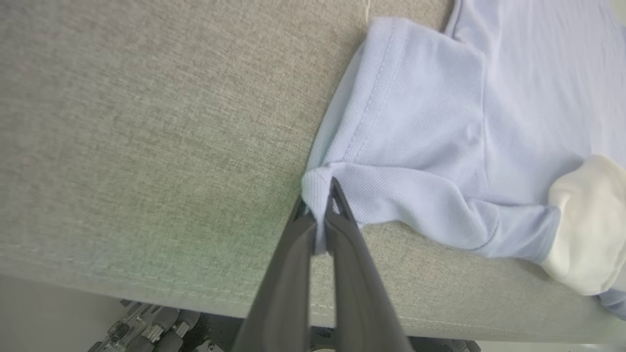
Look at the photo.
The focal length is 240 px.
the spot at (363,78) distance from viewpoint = 11.4 centimetres.
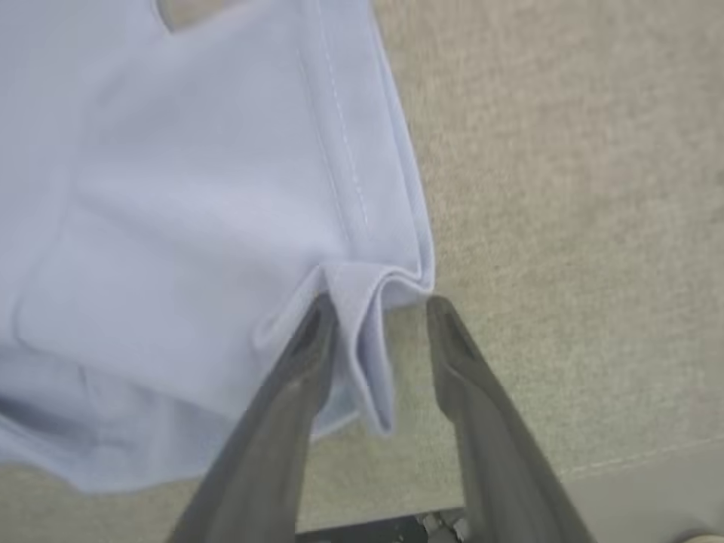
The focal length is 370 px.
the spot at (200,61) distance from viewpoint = 10.4 centimetres.
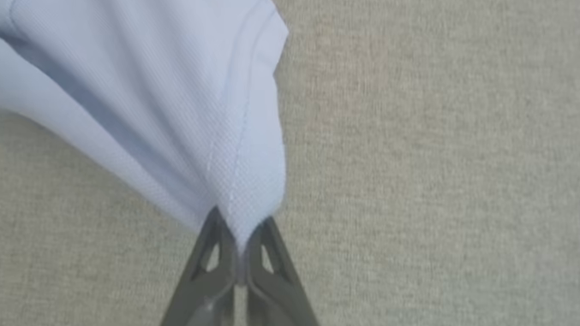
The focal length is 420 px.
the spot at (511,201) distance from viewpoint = 19.5 centimetres.
